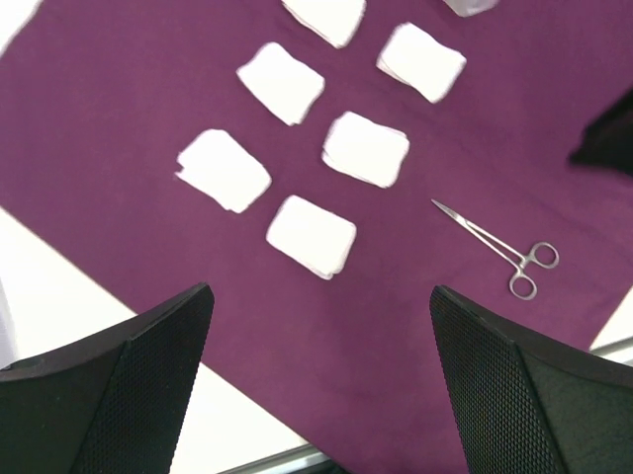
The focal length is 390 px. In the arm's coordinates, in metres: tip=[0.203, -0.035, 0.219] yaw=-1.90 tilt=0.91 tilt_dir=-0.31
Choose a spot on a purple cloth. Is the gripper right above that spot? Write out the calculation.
Purple cloth: pixel (113, 83)
Going straight down, the gripper lands at: (329, 273)
Gap right in the picture ≈ -0.207 m
Gap up in the picture ≈ 0.180 m
Picture right, in the arm's axes = (cos(yaw), sin(yaw)) = (cos(-1.90), sin(-1.90)) = (-0.323, -0.946)
Picture up, in the arm's axes = (-sin(yaw), cos(yaw)) = (0.946, -0.323)
Move = gap right · picture right + gap up · picture up = -0.207 · (-0.323, -0.946) + 0.180 · (0.946, -0.323) = (0.237, 0.138) m
Target = tip + move = (0.203, -0.035) + (0.237, 0.138) = (0.440, 0.103) m
Distance to move = √(0.237² + 0.138²) = 0.274 m
Lined up (within 0.02 m)? 0.274 ≥ 0.02, so no
